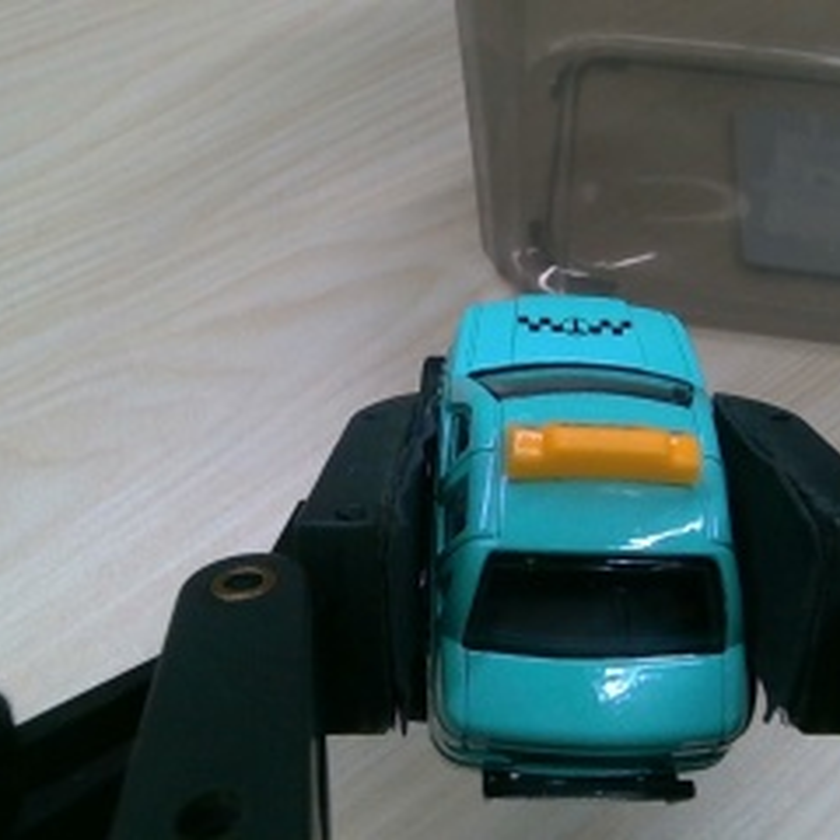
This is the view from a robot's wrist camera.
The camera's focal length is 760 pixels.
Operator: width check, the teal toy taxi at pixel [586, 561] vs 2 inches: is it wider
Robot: No.
